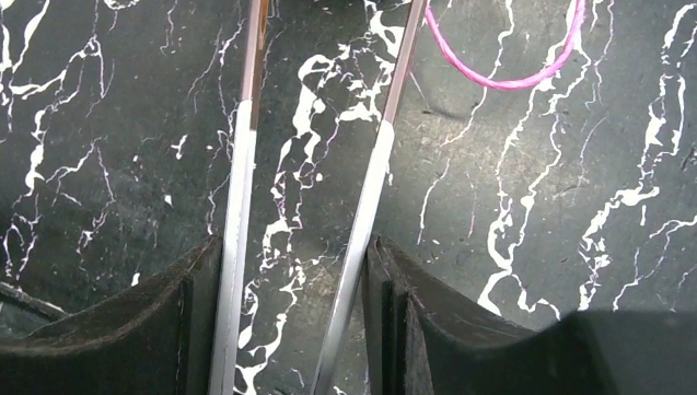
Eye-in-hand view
[request] is pixel (639, 274) closer than 37 centimeters to the camera
[reply] yes
[request] How far are pixel (693, 204) and pixel (288, 175) from each other? Use a full sentence.
[reply] The vector from pixel (693, 204) to pixel (288, 175) has a length of 23 centimeters.
[request] From this vantage point, how far off is pixel (363, 62)? Use a full sentence.
[reply] Pixel (363, 62) is at a depth of 29 centimeters.
[request] How much distance separates the camera from pixel (288, 175)? Use a full sentence.
[reply] The camera's distance to pixel (288, 175) comes out to 29 centimeters.
